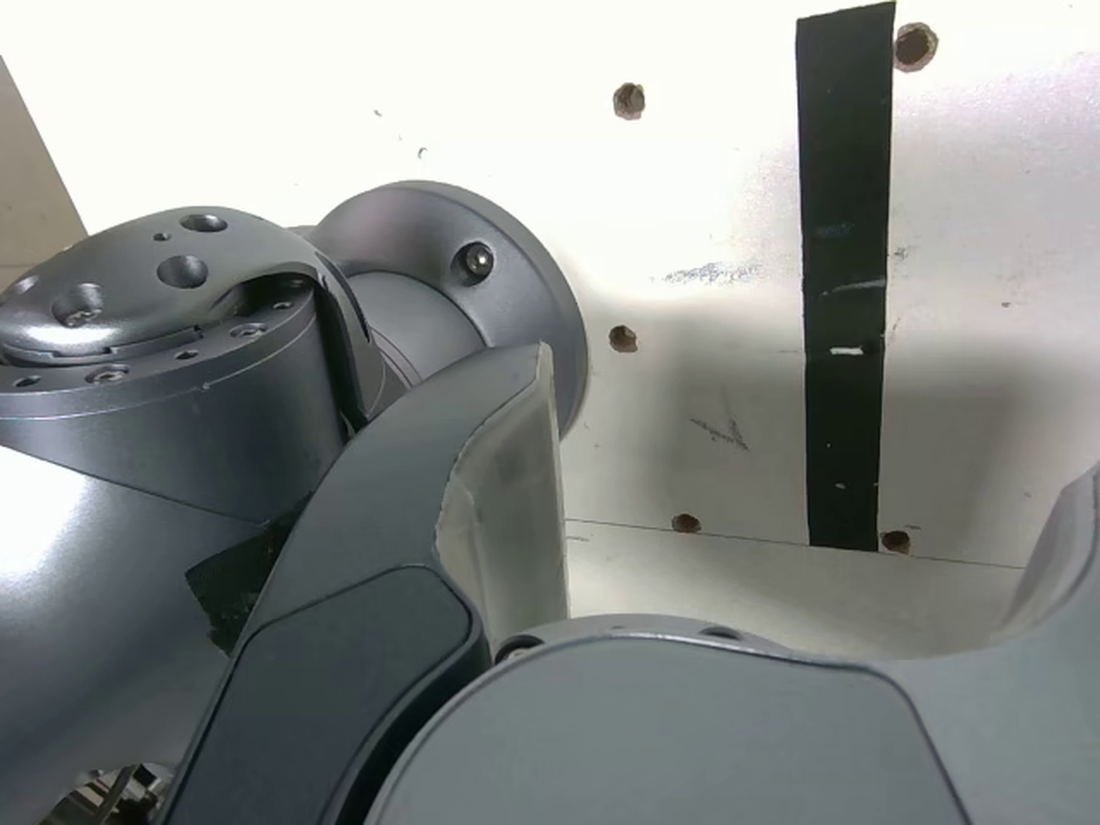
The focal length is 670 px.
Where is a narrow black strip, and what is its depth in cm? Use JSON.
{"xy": [846, 47], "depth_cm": 14.8}
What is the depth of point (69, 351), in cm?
10.5
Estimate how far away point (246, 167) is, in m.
0.228
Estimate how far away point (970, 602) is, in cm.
20.4
